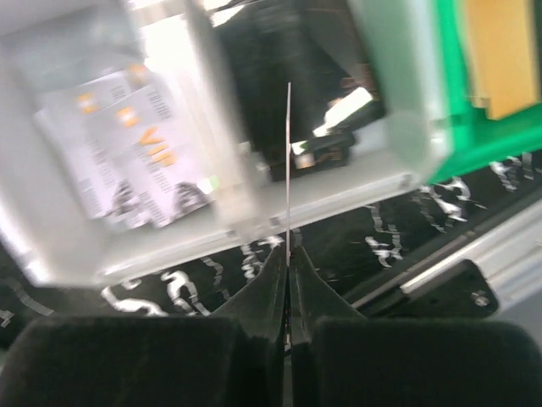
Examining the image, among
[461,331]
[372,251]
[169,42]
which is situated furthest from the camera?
[372,251]

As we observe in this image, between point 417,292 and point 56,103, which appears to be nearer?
point 56,103

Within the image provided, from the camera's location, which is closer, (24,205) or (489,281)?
(24,205)

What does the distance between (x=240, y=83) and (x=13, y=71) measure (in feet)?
0.450

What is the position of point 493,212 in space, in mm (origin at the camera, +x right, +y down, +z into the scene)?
(189, 8, 299)

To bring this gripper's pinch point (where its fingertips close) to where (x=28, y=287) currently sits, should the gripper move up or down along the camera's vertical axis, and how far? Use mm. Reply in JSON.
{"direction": "down", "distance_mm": 46}

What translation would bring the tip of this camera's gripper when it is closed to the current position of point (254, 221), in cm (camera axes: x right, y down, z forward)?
(-1.6, -1.0, 6.1)

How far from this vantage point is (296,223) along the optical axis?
247 millimetres

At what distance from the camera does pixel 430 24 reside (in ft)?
0.552

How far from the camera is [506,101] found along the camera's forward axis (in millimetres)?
236

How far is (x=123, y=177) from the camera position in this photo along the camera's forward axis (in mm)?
252

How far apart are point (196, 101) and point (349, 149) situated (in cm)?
12.0

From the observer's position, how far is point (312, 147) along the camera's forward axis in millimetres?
244

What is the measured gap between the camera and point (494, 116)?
0.789 ft

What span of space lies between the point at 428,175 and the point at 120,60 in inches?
8.01

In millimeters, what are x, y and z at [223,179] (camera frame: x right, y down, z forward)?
(-24, -12, 192)

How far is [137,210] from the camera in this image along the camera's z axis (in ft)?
0.864

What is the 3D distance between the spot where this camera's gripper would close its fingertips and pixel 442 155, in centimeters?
10.7

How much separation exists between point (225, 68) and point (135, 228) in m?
0.131

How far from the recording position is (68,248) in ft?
0.750

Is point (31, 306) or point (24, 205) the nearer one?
point (24, 205)

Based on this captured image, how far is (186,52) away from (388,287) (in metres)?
0.254

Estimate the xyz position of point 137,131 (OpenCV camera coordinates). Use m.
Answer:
(-0.085, -0.046, 0.241)

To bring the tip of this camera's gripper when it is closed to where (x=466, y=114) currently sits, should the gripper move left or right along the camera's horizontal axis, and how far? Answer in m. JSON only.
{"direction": "right", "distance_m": 0.094}

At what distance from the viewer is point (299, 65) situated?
223mm

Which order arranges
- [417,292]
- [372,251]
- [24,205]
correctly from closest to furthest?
1. [24,205]
2. [372,251]
3. [417,292]

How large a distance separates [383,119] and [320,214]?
0.078 m
